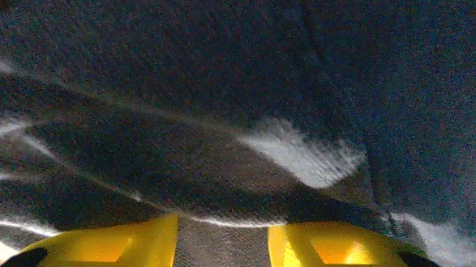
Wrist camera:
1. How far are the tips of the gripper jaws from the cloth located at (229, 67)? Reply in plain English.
From the fingertips, the distance to the cloth located at (229, 67) comes to 2.0 inches.
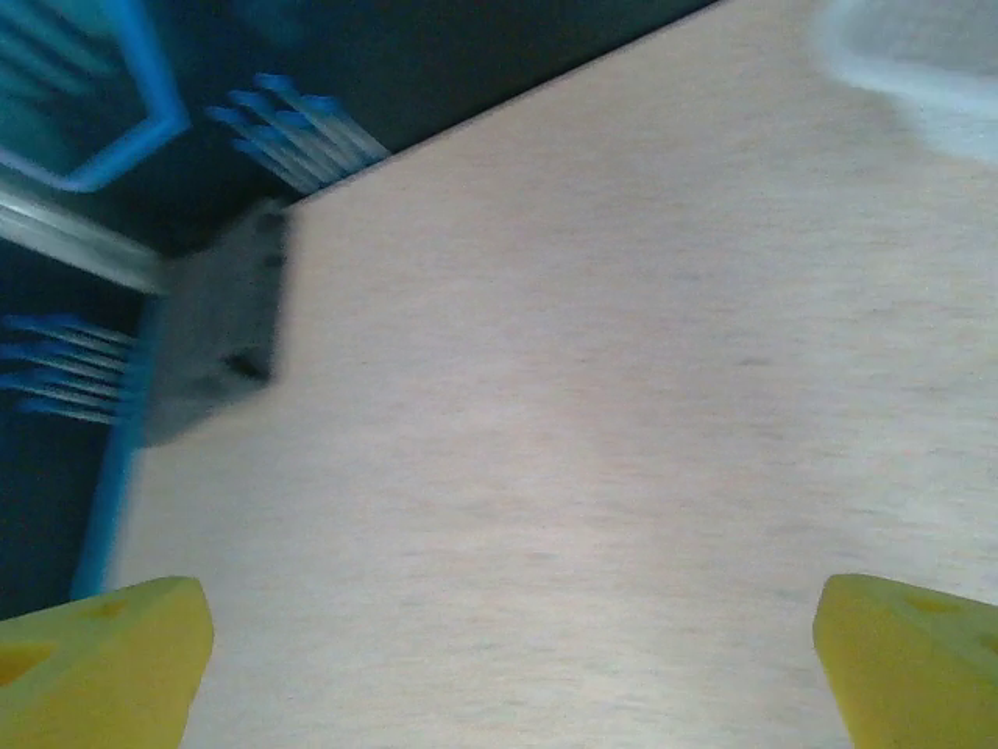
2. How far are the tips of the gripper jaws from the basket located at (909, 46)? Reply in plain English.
From the fingertips, the distance to the basket located at (909, 46) comes to 13.6 inches.
